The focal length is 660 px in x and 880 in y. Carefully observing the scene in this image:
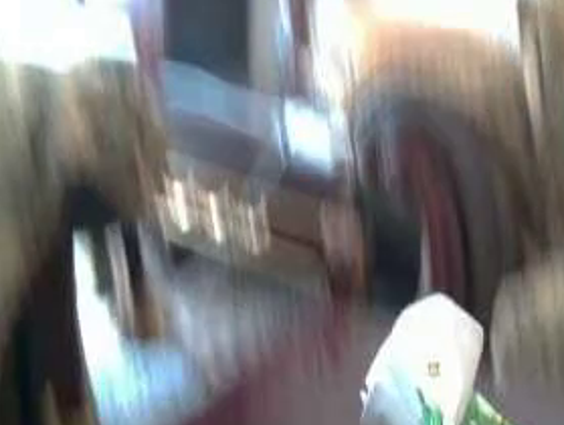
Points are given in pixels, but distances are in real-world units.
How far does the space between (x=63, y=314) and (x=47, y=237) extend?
9.7 centimetres

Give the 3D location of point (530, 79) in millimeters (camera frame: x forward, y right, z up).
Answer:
(1098, 430, 173)

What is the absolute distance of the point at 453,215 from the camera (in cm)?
105.0

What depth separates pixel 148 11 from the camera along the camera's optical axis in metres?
2.096

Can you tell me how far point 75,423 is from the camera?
0.995 meters

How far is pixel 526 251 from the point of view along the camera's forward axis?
3.430 ft

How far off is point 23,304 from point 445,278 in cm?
62.3

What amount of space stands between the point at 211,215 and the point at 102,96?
61.3cm

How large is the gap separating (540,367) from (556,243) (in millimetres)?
218

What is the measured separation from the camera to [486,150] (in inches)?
40.54

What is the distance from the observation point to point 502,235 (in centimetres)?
102.9

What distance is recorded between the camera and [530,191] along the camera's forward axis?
1.063 m

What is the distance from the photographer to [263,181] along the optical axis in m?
1.401

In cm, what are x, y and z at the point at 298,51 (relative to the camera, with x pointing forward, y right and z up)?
(201.5, 5.6, 36.0)

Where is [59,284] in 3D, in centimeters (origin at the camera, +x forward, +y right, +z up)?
(90.5, -28.4, -7.2)

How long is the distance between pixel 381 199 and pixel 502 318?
0.903ft

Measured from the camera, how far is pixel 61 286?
909 millimetres
